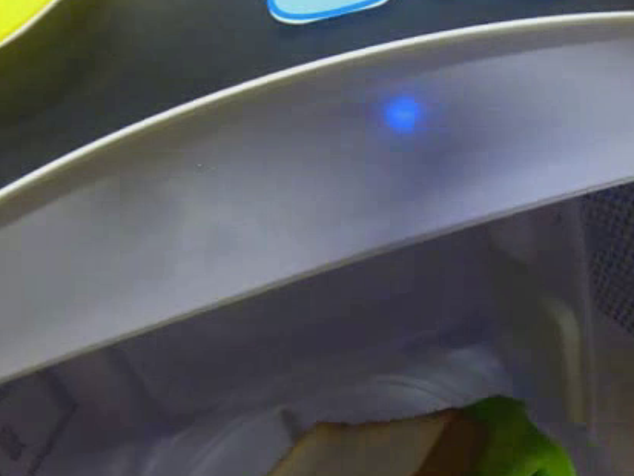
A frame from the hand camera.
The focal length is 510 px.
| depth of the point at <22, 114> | 0.38m. |
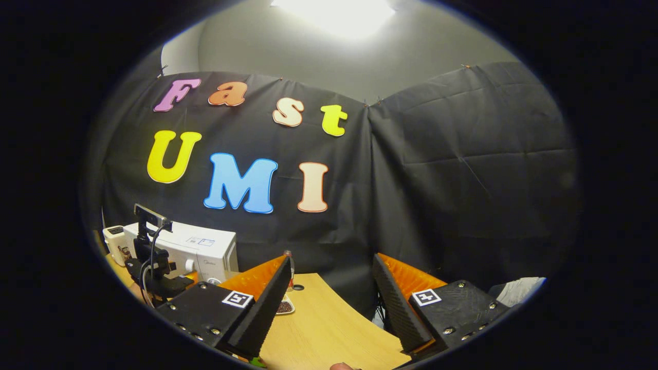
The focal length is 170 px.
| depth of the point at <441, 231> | 0.59m. |
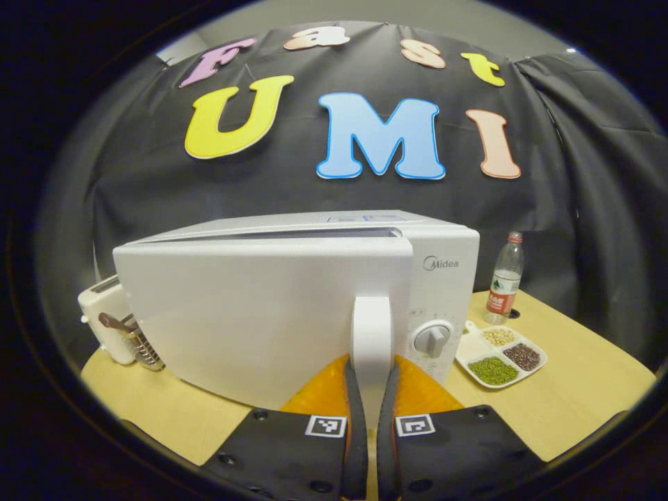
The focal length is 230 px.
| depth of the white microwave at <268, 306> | 0.15m. |
